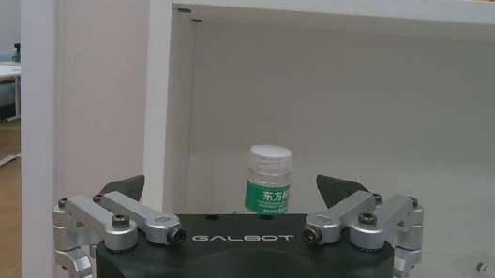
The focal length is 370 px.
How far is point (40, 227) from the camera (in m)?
0.58
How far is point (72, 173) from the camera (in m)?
0.58
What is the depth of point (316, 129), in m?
0.55
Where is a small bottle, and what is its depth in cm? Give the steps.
Pixel: (270, 167)
Edges: (248, 177), (290, 182)
Span in pixels = √((290 − 248)² + (182 − 177)²) = 42 px
Real span ≈ 3.8 cm
Depth = focal length × real span / span in pixels = 370 × 3.8 / 42 = 33.5 cm
